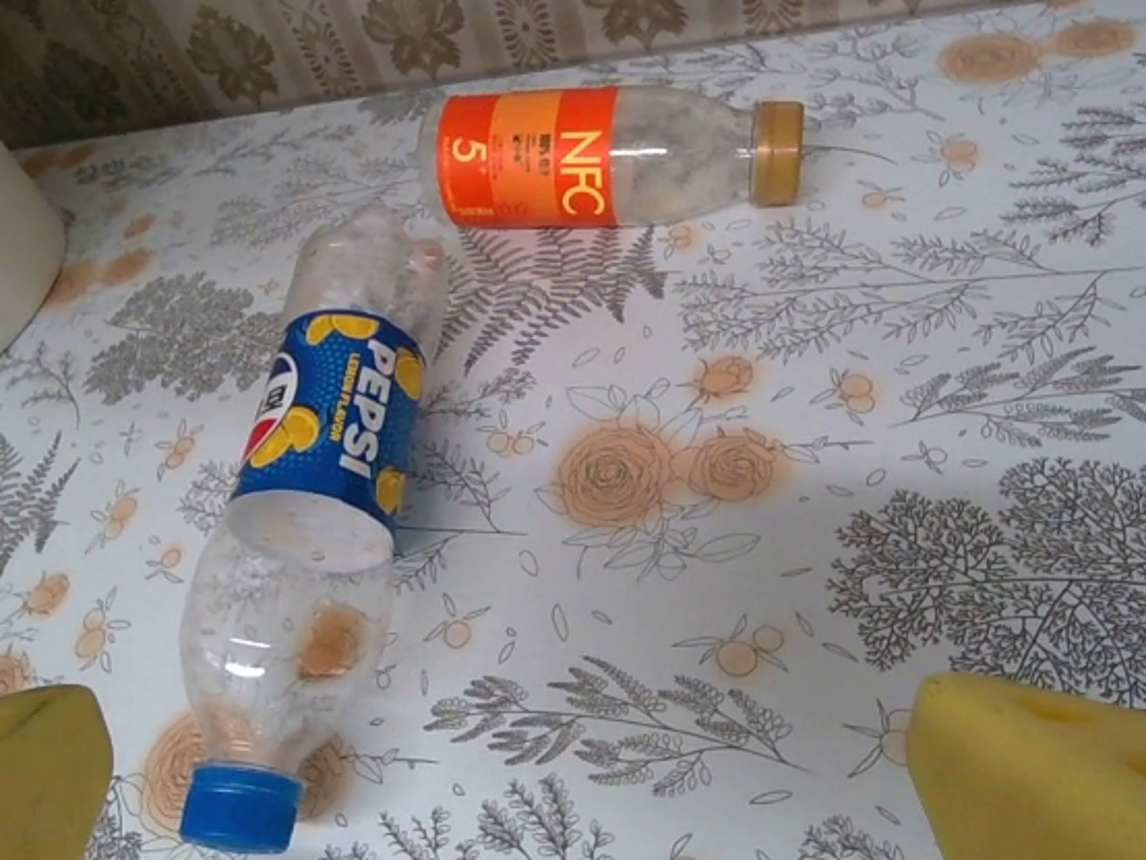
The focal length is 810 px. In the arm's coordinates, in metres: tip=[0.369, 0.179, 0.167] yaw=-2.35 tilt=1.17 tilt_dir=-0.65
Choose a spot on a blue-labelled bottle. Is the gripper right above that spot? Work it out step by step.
Blue-labelled bottle: at (317, 515)
Going straight down, the gripper lands: below the image
Error right in the image ~ -0.088 m
Error up in the image ~ 0.105 m
Image right, in the arm's axes = (cos(yaw), sin(yaw)) = (cos(-2.35), sin(-2.35)) = (-0.703, -0.711)
Image up, in the arm's axes = (-sin(yaw), cos(yaw)) = (0.711, -0.703)
Move = error right * image right + error up * image up = -0.088 * (-0.703, -0.711) + 0.105 * (0.711, -0.703) = (0.137, -0.011) m
Target = tip + move = (0.369, 0.179) + (0.137, -0.011) = (0.506, 0.168) m
Length of the move = sqrt(0.137**2 + (-0.011)**2) = 0.137 m
Lined up (within 0.02 m)? 0.137 >= 0.02, so no
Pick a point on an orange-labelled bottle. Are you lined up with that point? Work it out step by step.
Orange-labelled bottle: at (607, 154)
Going straight down, the gripper lands: below the image
Error right in the image ~ 0.019 m
Error up in the image ~ 0.254 m
Image right, in the arm's axes = (cos(yaw), sin(yaw)) = (cos(-2.35), sin(-2.35)) = (-0.703, -0.711)
Image up, in the arm's axes = (-sin(yaw), cos(yaw)) = (0.711, -0.703)
Move = error right * image right + error up * image up = 0.019 * (-0.703, -0.711) + 0.254 * (0.711, -0.703) = (0.167, -0.192) m
Target = tip + move = (0.369, 0.179) + (0.167, -0.192) = (0.536, -0.013) m
Length of the move = sqrt(0.167**2 + (-0.192)**2) = 0.254 m
Lined up (within 0.02 m)? 0.254 >= 0.02, so no
